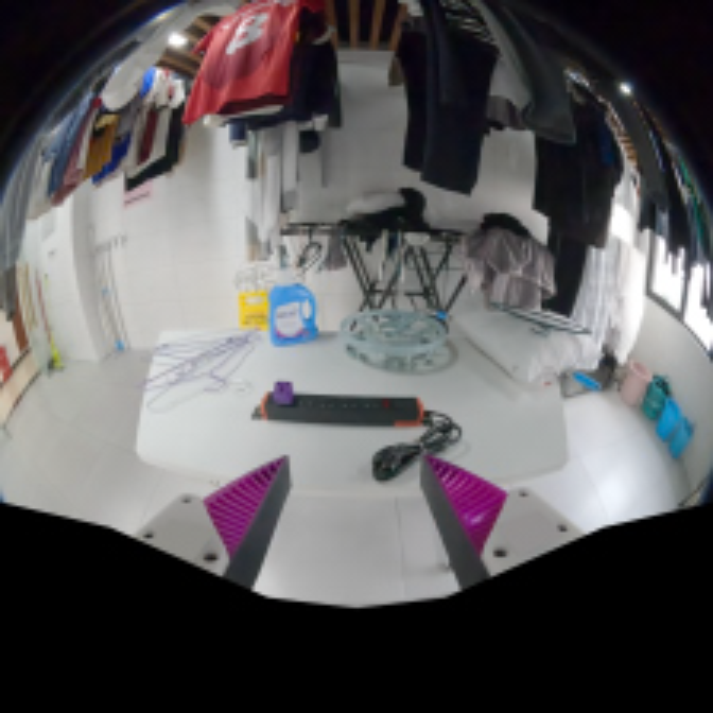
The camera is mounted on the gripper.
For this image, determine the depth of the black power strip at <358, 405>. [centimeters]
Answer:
55.0 cm
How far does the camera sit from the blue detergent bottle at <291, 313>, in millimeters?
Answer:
811 mm
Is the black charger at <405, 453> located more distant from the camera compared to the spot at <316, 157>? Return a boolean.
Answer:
false
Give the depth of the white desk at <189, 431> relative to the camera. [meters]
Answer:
0.495 m
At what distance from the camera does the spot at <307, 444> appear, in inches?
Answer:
19.8 in
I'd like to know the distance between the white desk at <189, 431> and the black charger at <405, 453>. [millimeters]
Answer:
438 mm
